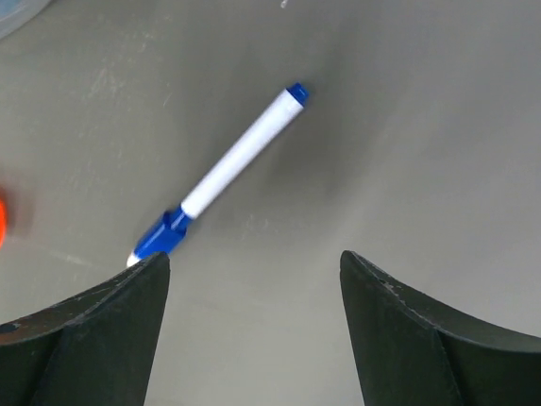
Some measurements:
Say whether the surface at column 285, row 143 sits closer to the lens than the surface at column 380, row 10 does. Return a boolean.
false
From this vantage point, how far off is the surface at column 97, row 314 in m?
around 0.083 m
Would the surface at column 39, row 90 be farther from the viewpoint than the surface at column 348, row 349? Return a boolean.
false
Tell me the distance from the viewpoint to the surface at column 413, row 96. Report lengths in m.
around 0.152 m
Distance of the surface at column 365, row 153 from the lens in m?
around 0.163 m
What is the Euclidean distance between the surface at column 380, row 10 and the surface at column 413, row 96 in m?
around 0.036 m
